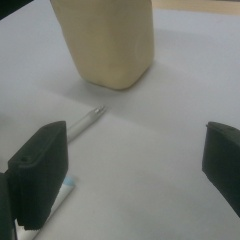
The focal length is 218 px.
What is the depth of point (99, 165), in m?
0.203
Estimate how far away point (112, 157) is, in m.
0.206
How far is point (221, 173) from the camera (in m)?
0.087
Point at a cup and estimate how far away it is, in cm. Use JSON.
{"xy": [108, 41], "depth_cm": 21.0}
